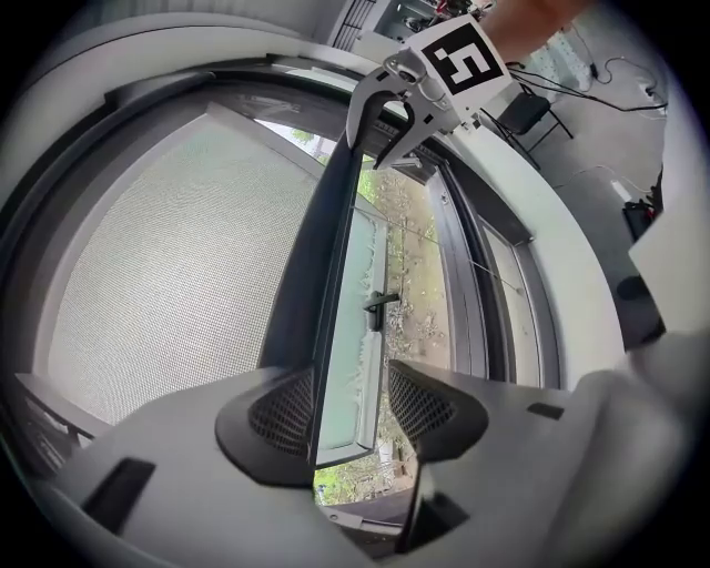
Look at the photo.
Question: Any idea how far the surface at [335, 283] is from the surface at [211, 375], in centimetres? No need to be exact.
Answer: 30cm

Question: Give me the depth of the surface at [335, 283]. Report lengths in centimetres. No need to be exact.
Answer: 13cm

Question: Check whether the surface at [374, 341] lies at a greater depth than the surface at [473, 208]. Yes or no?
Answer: yes

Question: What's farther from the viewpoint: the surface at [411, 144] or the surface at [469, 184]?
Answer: the surface at [469, 184]

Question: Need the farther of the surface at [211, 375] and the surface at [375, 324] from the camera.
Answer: the surface at [375, 324]

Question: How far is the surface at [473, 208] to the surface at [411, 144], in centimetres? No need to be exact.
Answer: 29cm

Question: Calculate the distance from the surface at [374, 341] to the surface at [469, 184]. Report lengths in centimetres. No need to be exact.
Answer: 64cm

